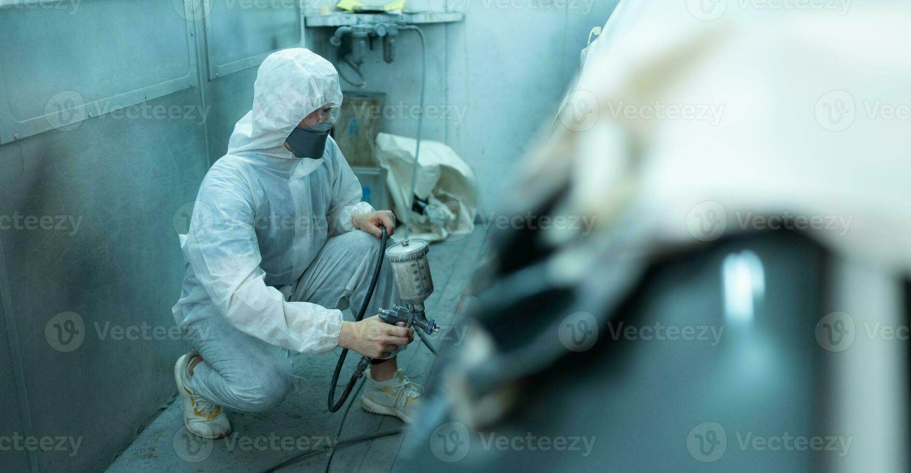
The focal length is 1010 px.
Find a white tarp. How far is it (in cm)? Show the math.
Location: (429, 187)
Edges: (385, 133), (467, 232)
Apparent size = sqrt((467 - 385)^2 + (232 - 133)^2) = 129 px
Physical size: about 48.4 cm
Depth = focal length * physical size / apparent size = 1010 * 48.4 / 129 = 378.9 cm
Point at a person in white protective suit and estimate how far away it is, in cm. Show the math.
Location: (282, 259)
Edges: (274, 404), (296, 48)
Apparent size = sqrt((296 - 274)^2 + (404 - 48)^2) = 357 px
Physical size: about 83.6 cm
Depth = focal length * physical size / apparent size = 1010 * 83.6 / 357 = 236.5 cm
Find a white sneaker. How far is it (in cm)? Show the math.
Location: (198, 406)
Edges: (177, 360), (215, 438)
Apparent size = sqrt((215 - 177)^2 + (438 - 360)^2) = 87 px
Physical size: about 21.3 cm
Depth = focal length * physical size / apparent size = 1010 * 21.3 / 87 = 247.3 cm
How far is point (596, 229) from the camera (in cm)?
139.0
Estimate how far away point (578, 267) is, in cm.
137.8
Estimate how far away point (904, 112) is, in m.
1.326
